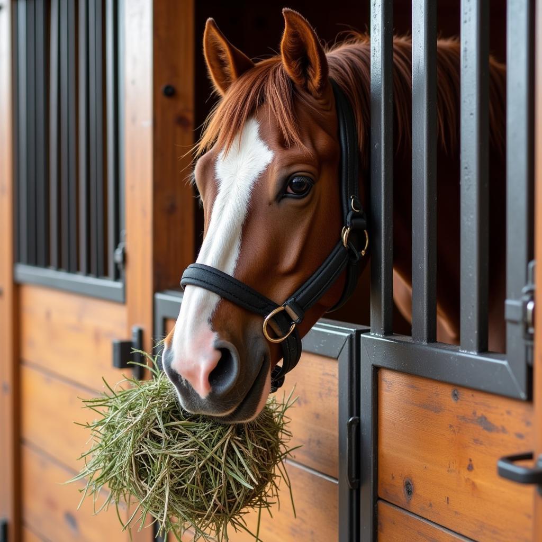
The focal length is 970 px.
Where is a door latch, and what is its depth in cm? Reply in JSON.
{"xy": [524, 310], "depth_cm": 150.6}
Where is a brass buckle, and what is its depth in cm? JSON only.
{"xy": [267, 322], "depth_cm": 170.5}
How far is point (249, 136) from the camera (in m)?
1.77
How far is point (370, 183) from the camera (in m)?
1.87
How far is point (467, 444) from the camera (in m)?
1.64
